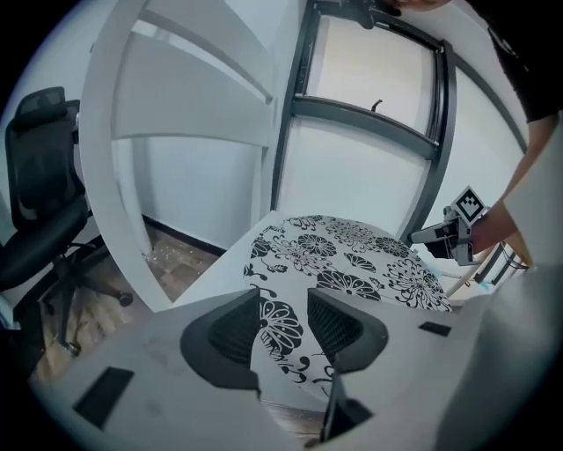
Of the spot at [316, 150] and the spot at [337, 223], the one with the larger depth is the spot at [316, 150].
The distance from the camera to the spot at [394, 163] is twenty-three inches.
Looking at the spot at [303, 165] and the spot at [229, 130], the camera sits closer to the spot at [229, 130].
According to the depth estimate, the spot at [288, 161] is twenty-eight inches from the camera.
